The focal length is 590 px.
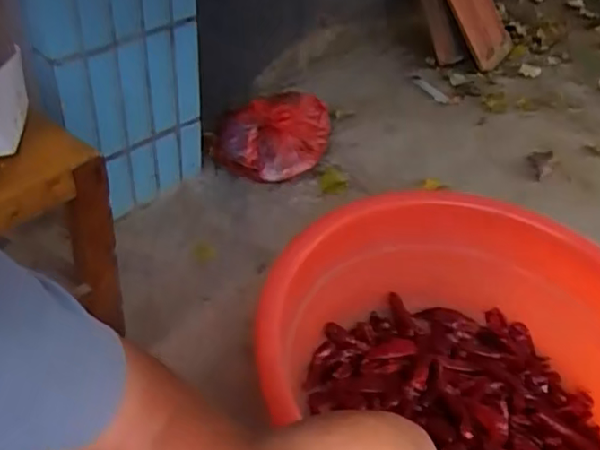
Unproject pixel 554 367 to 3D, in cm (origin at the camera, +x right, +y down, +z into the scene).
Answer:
(41.5, 23.3, 96.8)

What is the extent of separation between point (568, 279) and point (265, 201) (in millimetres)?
576

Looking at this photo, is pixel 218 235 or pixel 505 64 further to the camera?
pixel 505 64

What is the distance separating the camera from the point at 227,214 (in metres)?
1.143

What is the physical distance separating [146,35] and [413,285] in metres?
0.617

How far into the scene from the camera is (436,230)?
3.198 feet

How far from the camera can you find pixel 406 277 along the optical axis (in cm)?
100.5

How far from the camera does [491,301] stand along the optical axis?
1.009 m

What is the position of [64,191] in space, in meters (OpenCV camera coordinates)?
(-0.255, -0.036, 0.640)

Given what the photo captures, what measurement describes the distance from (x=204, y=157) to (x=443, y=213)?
0.576 m

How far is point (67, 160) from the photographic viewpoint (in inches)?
24.78

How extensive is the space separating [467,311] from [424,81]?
0.691 metres

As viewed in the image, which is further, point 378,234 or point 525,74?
point 525,74

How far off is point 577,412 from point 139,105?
866 mm

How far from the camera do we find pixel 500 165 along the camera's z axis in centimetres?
128.3

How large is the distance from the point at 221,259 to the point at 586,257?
2.026ft

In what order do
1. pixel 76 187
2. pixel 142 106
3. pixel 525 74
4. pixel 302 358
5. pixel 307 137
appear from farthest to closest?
1. pixel 525 74
2. pixel 307 137
3. pixel 142 106
4. pixel 302 358
5. pixel 76 187

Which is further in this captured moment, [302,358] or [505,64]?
[505,64]

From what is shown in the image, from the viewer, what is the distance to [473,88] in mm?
1523

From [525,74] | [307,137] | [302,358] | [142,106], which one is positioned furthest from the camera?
[525,74]

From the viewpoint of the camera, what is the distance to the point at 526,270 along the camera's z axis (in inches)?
38.14

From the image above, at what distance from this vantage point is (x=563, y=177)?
1.273 m

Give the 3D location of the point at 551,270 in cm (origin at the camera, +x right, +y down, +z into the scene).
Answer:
(39.9, 7.2, 94.4)
